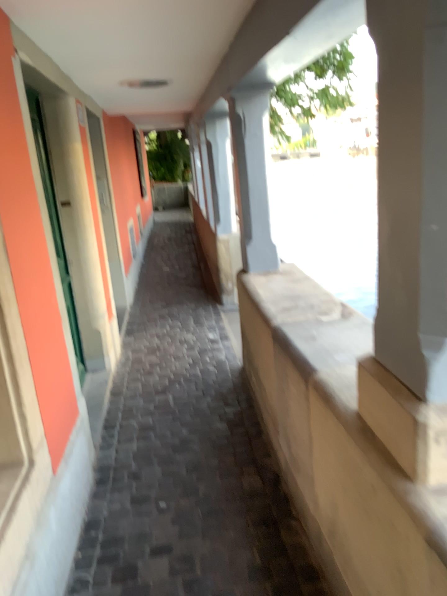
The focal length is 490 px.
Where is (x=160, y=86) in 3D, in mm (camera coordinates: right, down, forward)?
(-470, -1548, 3627)

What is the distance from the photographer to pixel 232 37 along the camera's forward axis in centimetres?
250

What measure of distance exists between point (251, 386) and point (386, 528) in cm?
188

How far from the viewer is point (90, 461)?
242cm

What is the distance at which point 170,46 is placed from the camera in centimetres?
256

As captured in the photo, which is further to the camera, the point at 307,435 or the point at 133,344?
the point at 133,344

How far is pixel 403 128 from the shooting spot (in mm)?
1035

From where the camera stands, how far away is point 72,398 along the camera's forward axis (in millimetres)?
2254

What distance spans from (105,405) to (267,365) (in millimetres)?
1318

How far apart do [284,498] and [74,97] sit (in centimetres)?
297

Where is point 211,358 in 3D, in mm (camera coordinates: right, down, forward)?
(-98, 487, 3850)

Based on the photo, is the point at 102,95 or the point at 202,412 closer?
the point at 202,412

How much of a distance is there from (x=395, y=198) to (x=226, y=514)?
158 centimetres

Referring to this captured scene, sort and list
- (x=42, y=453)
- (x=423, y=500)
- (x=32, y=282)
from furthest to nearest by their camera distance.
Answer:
(x=32, y=282), (x=42, y=453), (x=423, y=500)

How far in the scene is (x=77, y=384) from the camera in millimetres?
2428

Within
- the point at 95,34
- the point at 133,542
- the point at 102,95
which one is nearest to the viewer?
the point at 133,542

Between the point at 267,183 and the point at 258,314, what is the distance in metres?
1.45

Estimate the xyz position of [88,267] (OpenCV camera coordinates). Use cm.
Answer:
(-98, -21, 355)

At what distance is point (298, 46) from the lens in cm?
180

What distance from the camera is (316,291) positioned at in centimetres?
273

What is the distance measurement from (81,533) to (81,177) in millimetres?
2406

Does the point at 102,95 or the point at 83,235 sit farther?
the point at 102,95

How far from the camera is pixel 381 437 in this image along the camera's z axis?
1244mm
